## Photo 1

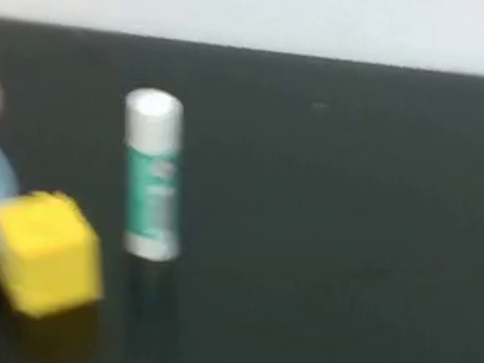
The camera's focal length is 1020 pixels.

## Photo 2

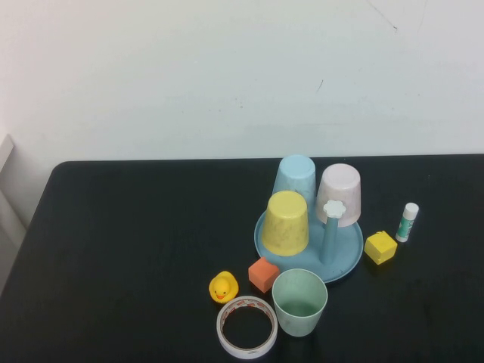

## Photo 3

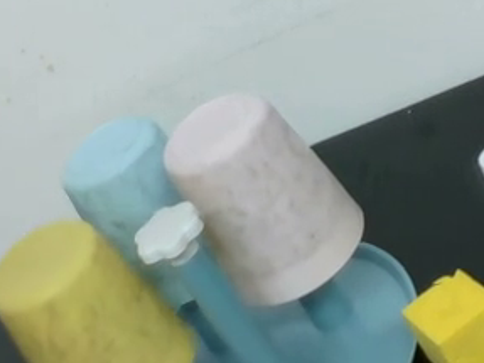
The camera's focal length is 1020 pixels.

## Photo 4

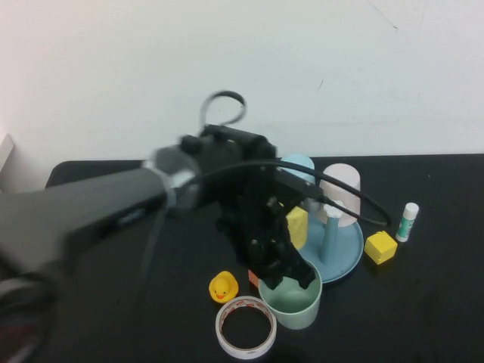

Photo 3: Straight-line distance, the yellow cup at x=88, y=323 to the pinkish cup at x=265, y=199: 85 mm.
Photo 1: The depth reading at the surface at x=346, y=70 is 546 mm.
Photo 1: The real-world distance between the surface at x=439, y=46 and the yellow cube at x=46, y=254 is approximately 274 mm.
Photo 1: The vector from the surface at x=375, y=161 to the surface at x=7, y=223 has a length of 186 mm.
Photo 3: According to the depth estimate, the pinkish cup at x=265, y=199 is 397 mm from the camera.
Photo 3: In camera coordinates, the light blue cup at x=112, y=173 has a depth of 425 mm.
